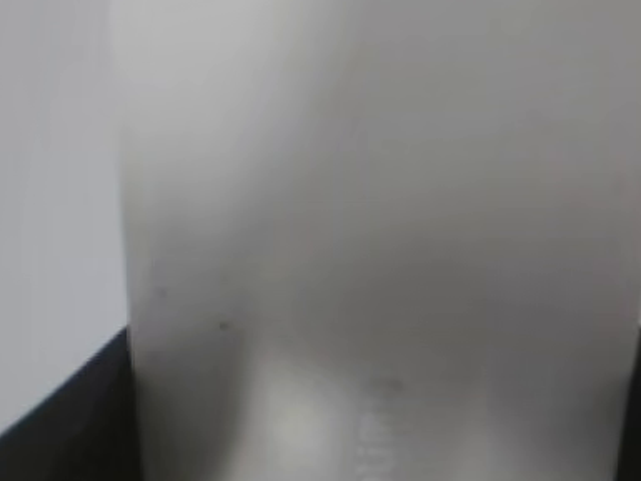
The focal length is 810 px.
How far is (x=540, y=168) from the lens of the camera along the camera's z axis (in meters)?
0.094

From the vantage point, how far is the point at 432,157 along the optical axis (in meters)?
0.093

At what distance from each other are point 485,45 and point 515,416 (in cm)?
4.6

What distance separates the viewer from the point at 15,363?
268mm

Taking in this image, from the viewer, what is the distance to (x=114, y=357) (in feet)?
0.343

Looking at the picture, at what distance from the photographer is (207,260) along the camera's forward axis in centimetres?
9.7

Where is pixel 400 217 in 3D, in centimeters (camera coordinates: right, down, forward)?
(0.9, -0.3, 9.5)

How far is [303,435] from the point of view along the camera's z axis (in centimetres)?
10.1

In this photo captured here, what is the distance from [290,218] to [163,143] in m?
0.017

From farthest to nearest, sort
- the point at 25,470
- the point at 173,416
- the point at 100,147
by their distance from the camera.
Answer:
the point at 100,147 > the point at 173,416 > the point at 25,470

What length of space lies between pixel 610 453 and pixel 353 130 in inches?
2.11

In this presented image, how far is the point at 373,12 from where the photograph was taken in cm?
9.0

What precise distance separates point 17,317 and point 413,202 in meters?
0.200

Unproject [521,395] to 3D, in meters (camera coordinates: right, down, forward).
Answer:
(0.025, 0.019, 0.101)

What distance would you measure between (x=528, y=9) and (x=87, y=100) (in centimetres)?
17.6

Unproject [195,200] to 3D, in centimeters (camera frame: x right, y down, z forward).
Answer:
(-1.4, -0.5, 9.6)

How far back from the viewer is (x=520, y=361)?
3.92 inches

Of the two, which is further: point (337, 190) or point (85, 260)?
point (85, 260)

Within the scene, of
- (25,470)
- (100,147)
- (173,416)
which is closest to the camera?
(25,470)

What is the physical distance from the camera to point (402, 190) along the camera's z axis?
0.094m

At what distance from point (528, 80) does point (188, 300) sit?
0.047m

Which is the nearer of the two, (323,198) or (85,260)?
(323,198)

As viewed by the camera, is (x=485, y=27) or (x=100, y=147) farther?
(x=100, y=147)
